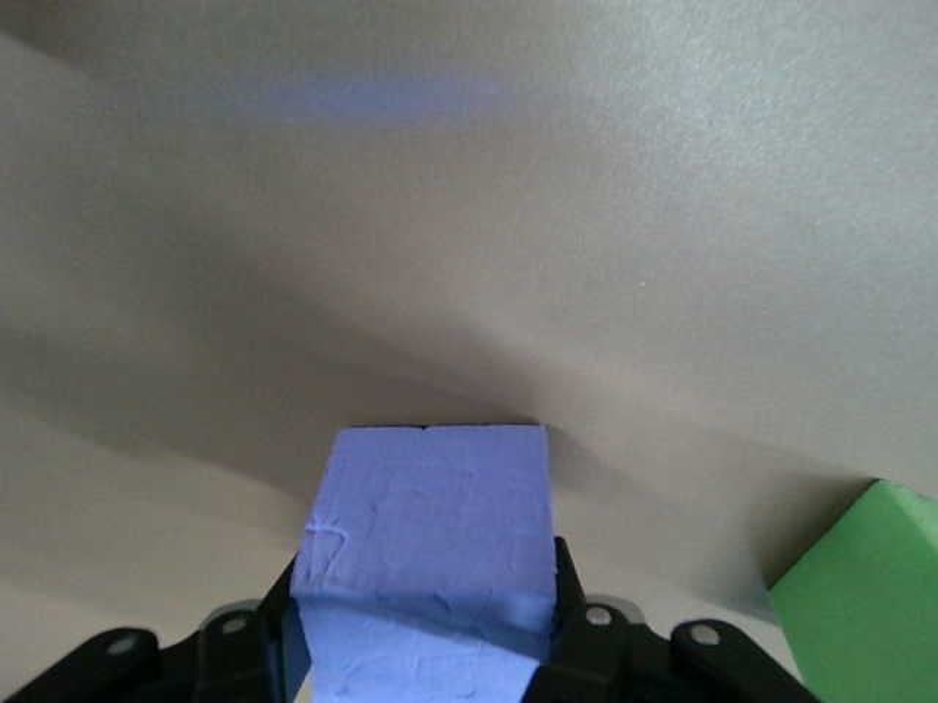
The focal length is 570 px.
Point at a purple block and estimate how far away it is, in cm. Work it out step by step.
Location: (425, 586)
Endpoints: (296, 564), (554, 564)
Span in pixels = 554 − 296 = 258 px
True span ≈ 5.8 cm
Distance from the camera = focal length × true span ÷ span in pixels = 570 × 5.8 ÷ 258 = 12.8 cm
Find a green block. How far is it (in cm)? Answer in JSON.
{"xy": [855, 604], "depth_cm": 16.0}
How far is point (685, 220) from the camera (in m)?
0.137
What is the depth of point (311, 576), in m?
0.124
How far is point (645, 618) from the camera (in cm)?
20.6
